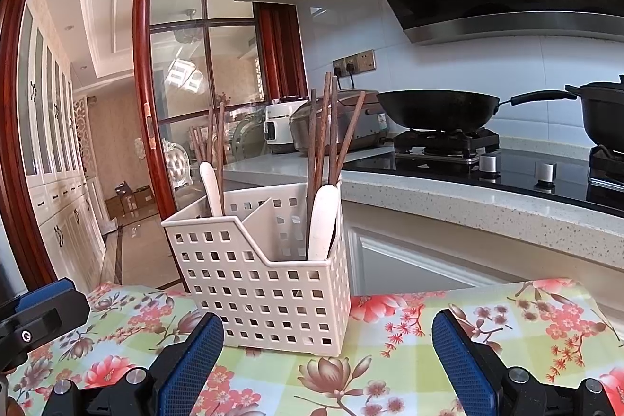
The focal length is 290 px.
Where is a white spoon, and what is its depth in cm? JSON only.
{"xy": [328, 197], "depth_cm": 19.8}
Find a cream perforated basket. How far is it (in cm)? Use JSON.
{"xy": [246, 271], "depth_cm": 23.0}
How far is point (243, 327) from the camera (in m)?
0.263
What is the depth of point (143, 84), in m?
0.957
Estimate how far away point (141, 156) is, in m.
1.951
